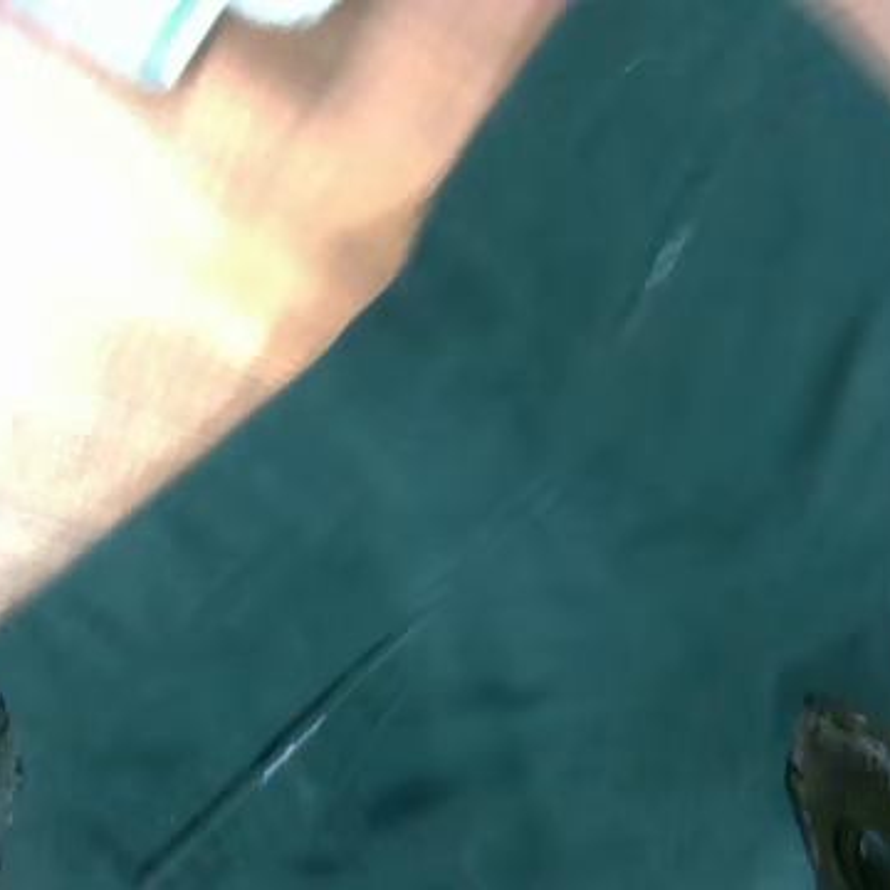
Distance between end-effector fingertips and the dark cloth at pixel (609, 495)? Around 25.4 centimeters
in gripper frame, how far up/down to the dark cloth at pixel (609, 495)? Down by 9.3 centimeters
